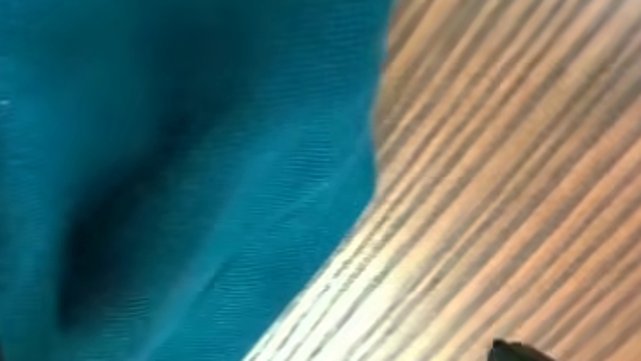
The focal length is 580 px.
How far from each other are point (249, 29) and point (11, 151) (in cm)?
5.4

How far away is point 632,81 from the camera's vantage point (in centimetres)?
12.8

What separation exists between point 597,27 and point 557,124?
0.02 meters

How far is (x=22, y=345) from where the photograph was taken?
5.29 inches

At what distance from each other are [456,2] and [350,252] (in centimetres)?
6.1

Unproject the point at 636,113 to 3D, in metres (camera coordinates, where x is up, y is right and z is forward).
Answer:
(0.015, 0.068, 0.132)

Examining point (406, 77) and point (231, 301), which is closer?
point (406, 77)

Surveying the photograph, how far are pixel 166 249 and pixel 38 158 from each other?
33 millimetres

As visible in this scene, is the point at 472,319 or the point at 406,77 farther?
the point at 472,319

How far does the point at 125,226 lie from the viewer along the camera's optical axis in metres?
0.12

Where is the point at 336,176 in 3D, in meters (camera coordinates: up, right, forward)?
(0.001, 0.003, 0.126)

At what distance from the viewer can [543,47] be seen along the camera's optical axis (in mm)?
120

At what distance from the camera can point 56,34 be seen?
0.10 m

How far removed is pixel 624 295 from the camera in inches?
6.32

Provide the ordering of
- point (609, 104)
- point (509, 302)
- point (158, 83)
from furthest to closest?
point (509, 302), point (609, 104), point (158, 83)

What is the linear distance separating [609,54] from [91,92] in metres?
0.10

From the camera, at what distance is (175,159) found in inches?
4.61

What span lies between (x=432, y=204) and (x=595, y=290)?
0.06m

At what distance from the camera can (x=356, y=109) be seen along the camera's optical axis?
0.388ft

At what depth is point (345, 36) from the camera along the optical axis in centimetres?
10.9

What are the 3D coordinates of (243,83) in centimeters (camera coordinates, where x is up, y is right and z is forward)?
(1.9, -1.5, 11.1)

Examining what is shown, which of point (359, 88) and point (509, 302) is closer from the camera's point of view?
point (359, 88)

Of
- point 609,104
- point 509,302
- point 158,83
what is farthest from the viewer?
point 509,302
